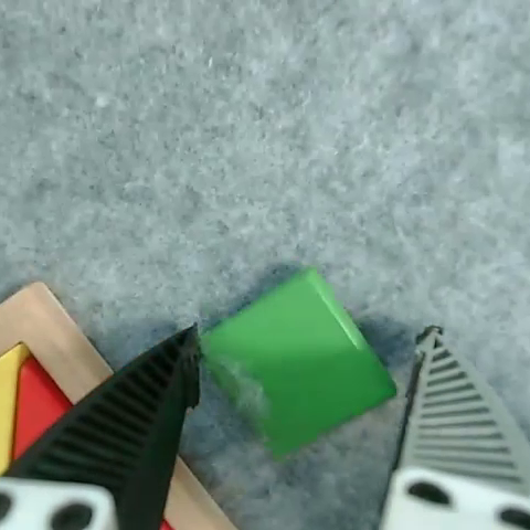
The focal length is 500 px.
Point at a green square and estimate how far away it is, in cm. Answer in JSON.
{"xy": [298, 367], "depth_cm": 11.6}
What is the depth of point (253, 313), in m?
0.114
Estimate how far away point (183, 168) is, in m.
0.120
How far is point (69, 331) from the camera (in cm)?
12.4
